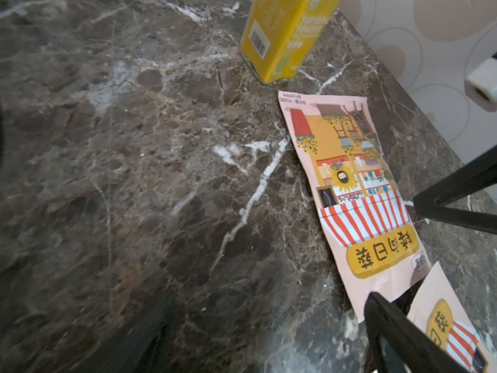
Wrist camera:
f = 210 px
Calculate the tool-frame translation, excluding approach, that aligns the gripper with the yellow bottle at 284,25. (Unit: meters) right: 0.012 m; up: 0.115 m
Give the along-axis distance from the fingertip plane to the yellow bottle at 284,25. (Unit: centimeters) about 11.1 cm
